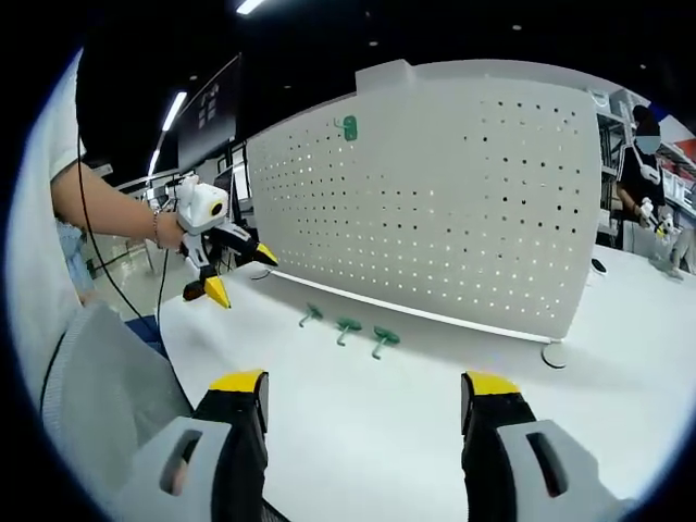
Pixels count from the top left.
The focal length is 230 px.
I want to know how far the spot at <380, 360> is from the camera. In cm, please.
~29.4 cm
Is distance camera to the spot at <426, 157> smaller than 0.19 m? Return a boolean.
false
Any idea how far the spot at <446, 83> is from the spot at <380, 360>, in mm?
~391 mm
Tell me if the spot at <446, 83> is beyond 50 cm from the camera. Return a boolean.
false
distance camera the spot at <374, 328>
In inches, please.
~13.5 in
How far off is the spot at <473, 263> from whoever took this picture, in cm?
~29.9 cm
